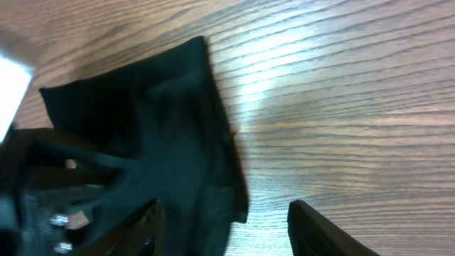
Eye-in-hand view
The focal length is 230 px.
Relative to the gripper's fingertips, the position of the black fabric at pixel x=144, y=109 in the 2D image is higher.
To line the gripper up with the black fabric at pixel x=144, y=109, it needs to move 87 mm left.
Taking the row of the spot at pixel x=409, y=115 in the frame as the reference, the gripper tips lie below it.
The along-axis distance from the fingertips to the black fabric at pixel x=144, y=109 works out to 159 mm.
